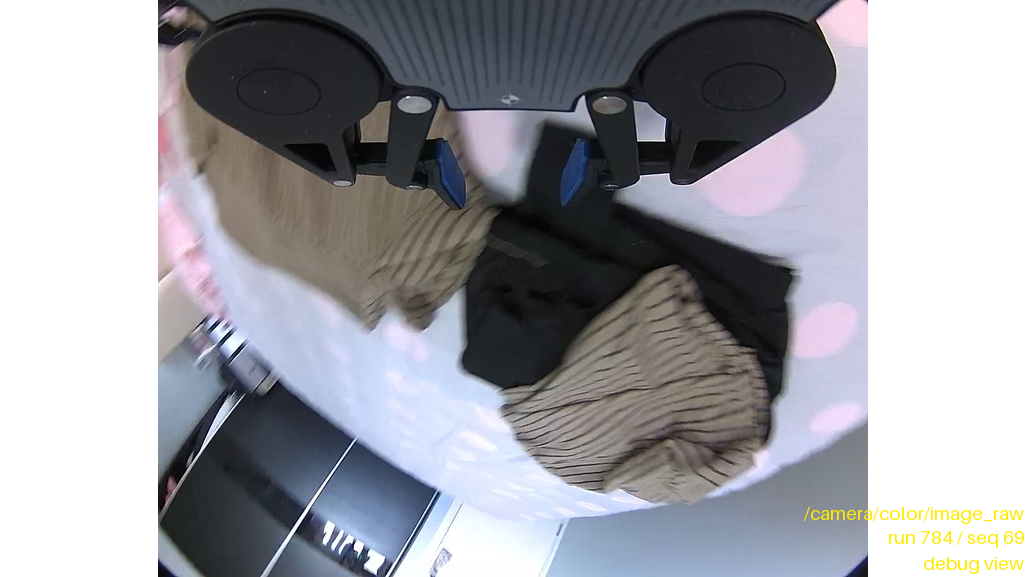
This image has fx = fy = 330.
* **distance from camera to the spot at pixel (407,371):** 48.7 centimeters
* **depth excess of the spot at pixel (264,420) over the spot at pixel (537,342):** 143.9 centimeters
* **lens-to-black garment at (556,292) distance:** 22.6 centimeters
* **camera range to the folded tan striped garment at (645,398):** 23.6 centimeters
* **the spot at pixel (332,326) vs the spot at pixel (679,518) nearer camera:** the spot at pixel (332,326)
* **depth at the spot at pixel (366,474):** 179.2 centimeters
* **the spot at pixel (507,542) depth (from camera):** 173.4 centimeters
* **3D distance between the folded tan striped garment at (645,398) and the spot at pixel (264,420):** 250.9 centimeters
